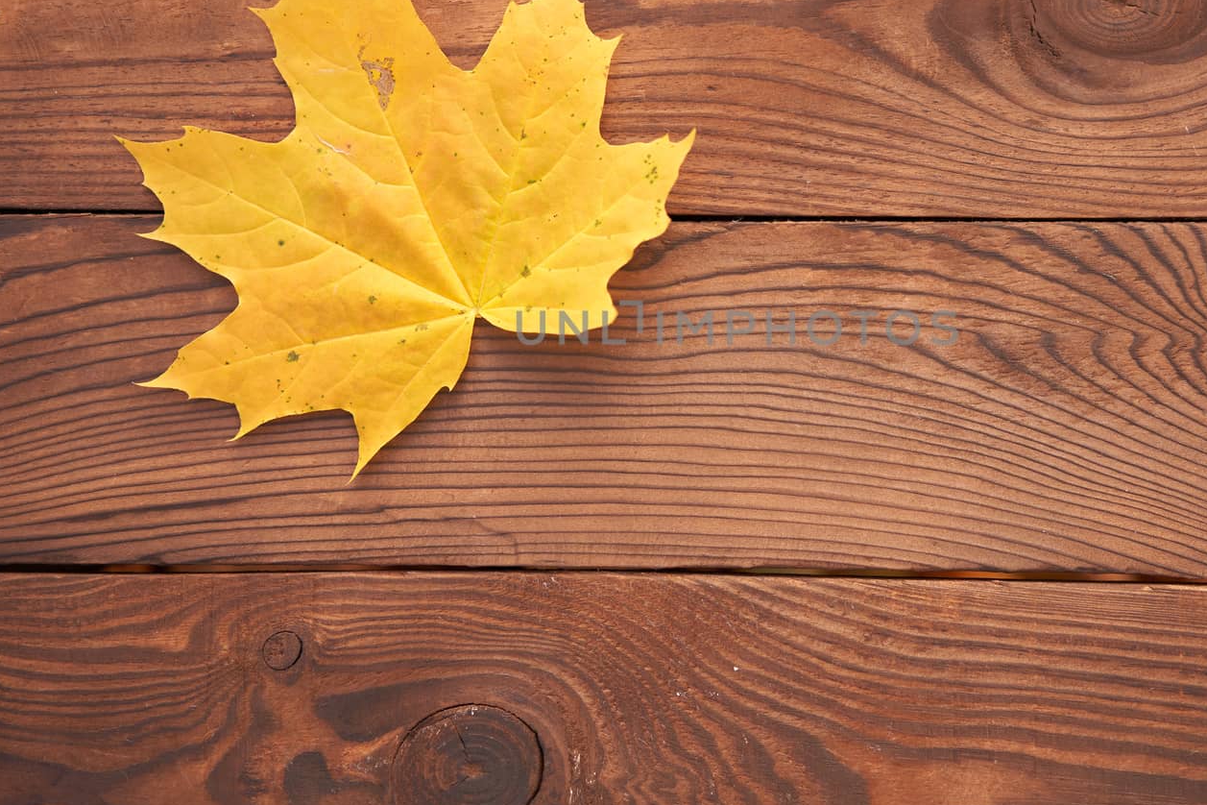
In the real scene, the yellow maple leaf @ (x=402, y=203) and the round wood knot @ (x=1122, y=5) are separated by 20.5 centimetres, point to point.
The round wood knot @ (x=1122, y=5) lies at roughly 32.6 centimetres from the camera.
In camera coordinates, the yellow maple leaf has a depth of 31.3 centimetres.
